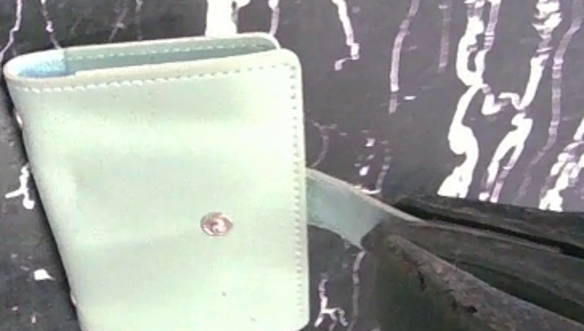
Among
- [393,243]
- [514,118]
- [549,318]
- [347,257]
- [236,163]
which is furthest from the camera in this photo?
[514,118]

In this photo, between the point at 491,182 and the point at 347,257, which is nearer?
the point at 347,257

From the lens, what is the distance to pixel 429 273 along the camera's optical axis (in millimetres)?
122

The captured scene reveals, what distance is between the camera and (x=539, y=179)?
41.7 cm

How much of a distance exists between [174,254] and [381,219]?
0.062m

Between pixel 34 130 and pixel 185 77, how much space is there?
0.047 meters

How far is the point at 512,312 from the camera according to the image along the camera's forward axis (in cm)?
10.2

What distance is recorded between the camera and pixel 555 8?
13.69 inches

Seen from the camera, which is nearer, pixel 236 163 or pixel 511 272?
pixel 511 272

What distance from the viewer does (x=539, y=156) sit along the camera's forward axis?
1.327 feet

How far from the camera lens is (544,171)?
0.416 metres

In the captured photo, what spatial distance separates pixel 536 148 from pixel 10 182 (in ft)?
0.963

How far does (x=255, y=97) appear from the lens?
0.593ft

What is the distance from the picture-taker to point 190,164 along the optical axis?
19.0cm

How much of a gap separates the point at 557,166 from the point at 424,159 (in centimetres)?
12.8

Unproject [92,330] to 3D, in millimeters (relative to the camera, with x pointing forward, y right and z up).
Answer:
(230, -68, -56)

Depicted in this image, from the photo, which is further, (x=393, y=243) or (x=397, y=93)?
(x=397, y=93)

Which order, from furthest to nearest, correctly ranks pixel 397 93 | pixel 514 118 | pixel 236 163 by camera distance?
pixel 514 118 > pixel 397 93 > pixel 236 163

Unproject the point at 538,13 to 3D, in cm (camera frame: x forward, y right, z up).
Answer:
(34.0, 11.2, 7.0)

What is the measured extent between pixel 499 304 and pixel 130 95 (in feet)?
0.357

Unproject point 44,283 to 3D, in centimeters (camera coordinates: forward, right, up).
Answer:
(22.3, -8.3, -4.0)

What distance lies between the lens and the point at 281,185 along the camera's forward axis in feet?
0.644

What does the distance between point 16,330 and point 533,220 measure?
163 millimetres
